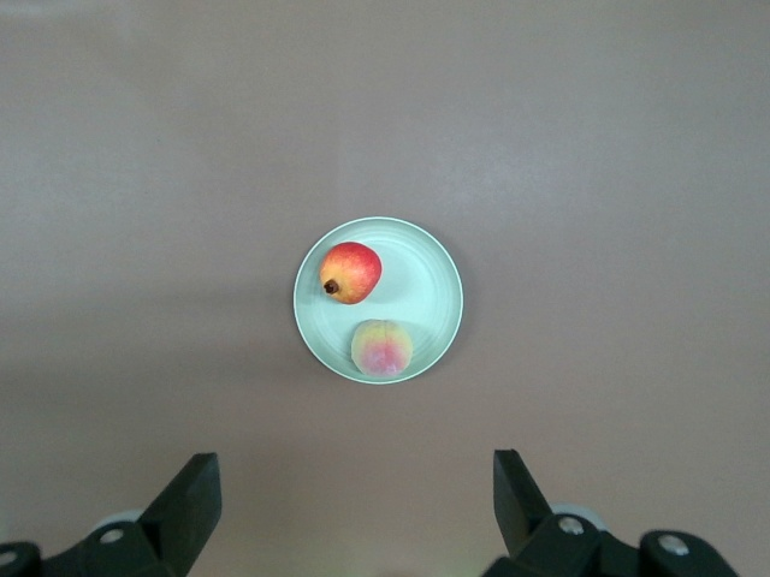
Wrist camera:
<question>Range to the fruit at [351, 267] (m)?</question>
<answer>In camera coordinates, the fruit at [351, 267] has a depth of 0.551 metres.</answer>
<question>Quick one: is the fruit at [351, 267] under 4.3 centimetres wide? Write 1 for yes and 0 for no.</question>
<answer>0</answer>
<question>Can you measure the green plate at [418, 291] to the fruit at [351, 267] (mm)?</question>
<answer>Going straight from the green plate at [418, 291] to the fruit at [351, 267] covers 119 millimetres.</answer>
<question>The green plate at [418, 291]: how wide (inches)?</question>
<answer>In reality, the green plate at [418, 291] is 8.8 inches wide.</answer>
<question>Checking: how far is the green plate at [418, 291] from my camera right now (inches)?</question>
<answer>In camera coordinates, the green plate at [418, 291] has a depth of 24.9 inches.</answer>
